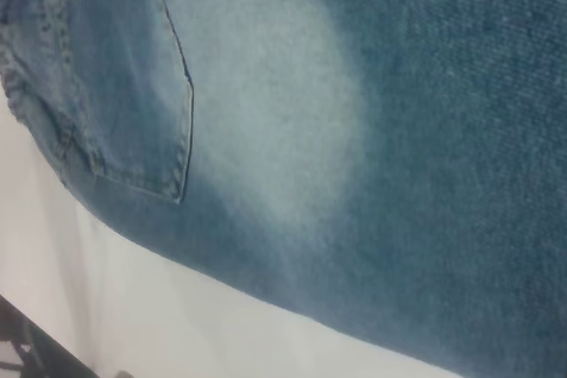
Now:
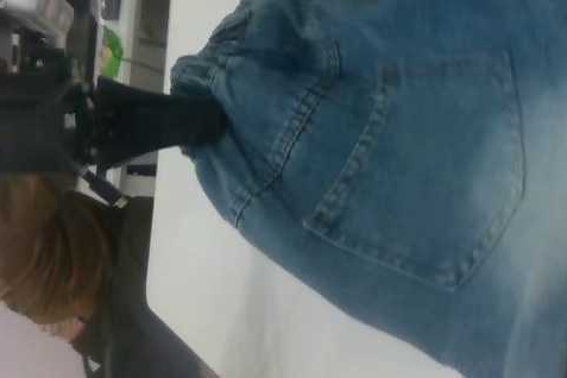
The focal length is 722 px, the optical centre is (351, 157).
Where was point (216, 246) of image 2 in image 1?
[16, 212]
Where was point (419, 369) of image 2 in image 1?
[197, 298]
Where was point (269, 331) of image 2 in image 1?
[79, 290]
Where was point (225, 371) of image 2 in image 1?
[62, 341]
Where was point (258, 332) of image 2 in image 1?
[72, 294]
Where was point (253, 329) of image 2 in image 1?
[68, 292]
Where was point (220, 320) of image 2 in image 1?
[43, 289]
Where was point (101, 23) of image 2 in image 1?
out of view
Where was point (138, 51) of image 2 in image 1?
out of view
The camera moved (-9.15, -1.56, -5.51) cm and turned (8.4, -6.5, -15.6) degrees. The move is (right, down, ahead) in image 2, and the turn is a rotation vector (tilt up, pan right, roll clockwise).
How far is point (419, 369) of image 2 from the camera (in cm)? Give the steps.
Match in image 1: (197, 298)
Lens distortion: small
With the camera's turn undone = (197, 298) rotated by (-8.4, 6.5, 15.6) degrees = (229, 369)
Shift in x = 229 − 419 = -190 px
Pixels from centre = 229 − 351 = -122 px
Depth = (focal length × move right − pixels from centre × move ahead) / shift = (722 × (-9.15) − (-122) × (-5.51)) / (-190) = (-6606.3 − 672.22) / (-190) = -7278.52 / (-190) = 38.3 cm
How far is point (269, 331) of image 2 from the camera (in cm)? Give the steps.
Match in image 1: (79, 290)
Lens distortion: small
With the camera's turn undone = (79, 290) rotated by (-8.4, 6.5, 15.6) degrees = (122, 327)
Shift in x = 122 − 269 = -147 px
Pixels from centre = 122 − 351 = -229 px
Depth = (focal length × move right − pixels from centre × move ahead) / shift = (722 × (-9.15) − (-229) × (-5.51)) / (-147) = (-6606.3 − 1261.79) / (-147) = -7868.09 / (-147) = 53.5 cm
